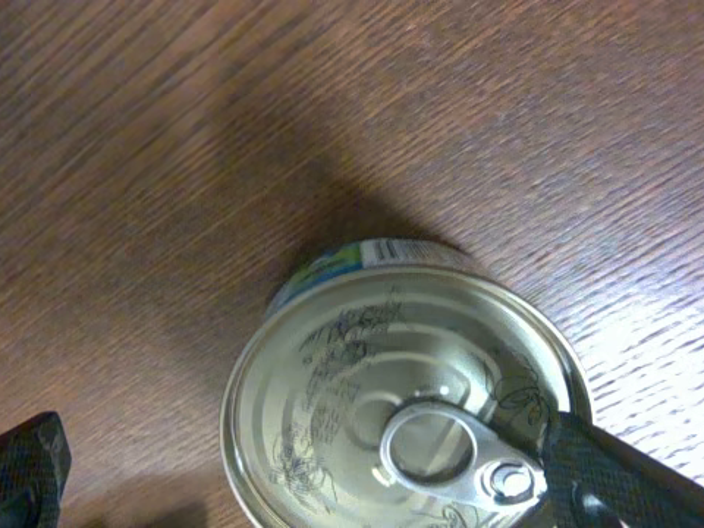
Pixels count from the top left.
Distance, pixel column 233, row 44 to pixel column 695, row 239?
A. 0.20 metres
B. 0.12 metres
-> B
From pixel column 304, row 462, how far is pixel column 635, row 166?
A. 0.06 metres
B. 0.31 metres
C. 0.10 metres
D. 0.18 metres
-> C
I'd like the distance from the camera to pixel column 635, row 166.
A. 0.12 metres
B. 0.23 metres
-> A
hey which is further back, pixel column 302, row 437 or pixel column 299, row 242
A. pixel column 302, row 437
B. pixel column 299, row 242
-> B
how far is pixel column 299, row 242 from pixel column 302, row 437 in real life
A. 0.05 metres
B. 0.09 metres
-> A
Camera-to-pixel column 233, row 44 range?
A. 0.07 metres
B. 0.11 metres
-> B
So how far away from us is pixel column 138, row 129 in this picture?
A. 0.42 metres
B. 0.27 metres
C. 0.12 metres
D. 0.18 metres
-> C
